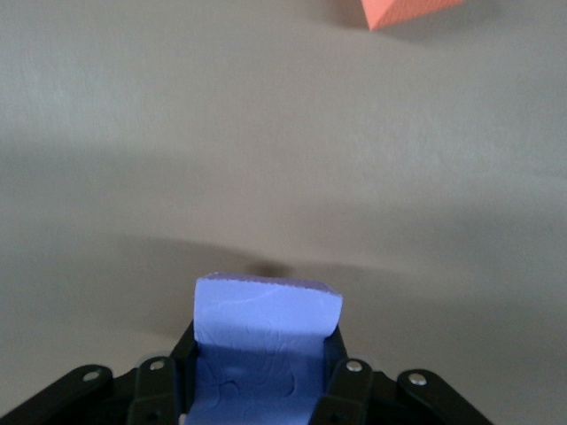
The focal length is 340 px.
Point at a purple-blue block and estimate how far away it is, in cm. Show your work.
Pixel: (262, 328)
Endpoints: (199, 348), (323, 357)
Size in the image = √((323 − 199)² + (357 − 348)²) = 124 px
Actual size ≈ 4.7 cm
Distance from the camera = focal length × actual size ÷ size in the image = 340 × 4.7 ÷ 124 = 12.9 cm
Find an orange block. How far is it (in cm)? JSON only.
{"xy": [391, 17], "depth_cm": 19.1}
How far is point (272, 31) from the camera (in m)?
0.203
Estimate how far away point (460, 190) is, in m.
0.225
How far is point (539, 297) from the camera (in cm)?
24.1
